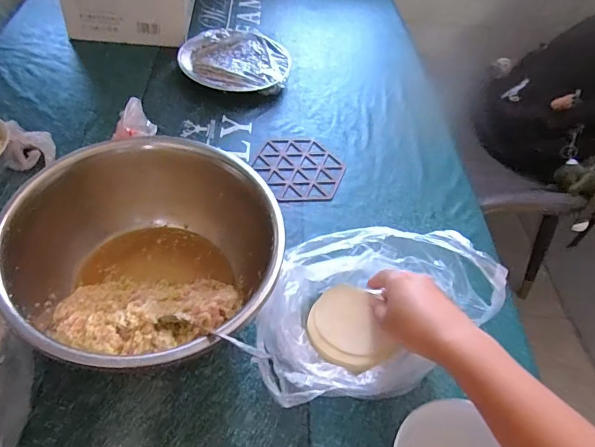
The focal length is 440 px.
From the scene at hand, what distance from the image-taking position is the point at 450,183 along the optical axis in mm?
651

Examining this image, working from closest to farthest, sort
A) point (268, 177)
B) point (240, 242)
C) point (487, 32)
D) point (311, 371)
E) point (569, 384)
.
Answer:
point (311, 371), point (240, 242), point (268, 177), point (569, 384), point (487, 32)

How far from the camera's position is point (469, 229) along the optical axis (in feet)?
1.965

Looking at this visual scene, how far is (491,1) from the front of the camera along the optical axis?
116.4 centimetres

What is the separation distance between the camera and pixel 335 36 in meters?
0.900

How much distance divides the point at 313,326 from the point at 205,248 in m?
0.162

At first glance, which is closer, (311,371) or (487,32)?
(311,371)

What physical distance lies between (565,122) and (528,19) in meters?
0.273

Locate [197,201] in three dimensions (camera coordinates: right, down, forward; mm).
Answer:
(-118, -25, 515)

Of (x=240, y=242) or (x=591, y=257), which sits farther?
(x=591, y=257)

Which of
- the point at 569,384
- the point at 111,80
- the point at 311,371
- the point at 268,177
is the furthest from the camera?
the point at 569,384

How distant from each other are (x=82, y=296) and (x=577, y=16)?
125.6 centimetres

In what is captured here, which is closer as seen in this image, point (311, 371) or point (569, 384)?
point (311, 371)

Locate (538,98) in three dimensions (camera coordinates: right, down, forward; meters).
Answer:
(0.589, -0.307, 1.145)

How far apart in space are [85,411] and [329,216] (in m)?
0.356

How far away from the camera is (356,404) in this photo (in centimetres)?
43.0

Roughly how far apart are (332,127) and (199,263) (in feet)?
1.081

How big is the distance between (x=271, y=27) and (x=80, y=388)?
2.488ft

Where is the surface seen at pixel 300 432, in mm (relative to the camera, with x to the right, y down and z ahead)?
(2, 190, 403)

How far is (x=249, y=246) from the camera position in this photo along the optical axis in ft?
1.571

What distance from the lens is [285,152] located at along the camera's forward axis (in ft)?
2.136

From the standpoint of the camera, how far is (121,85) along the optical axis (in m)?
0.706

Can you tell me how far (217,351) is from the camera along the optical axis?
0.437 m
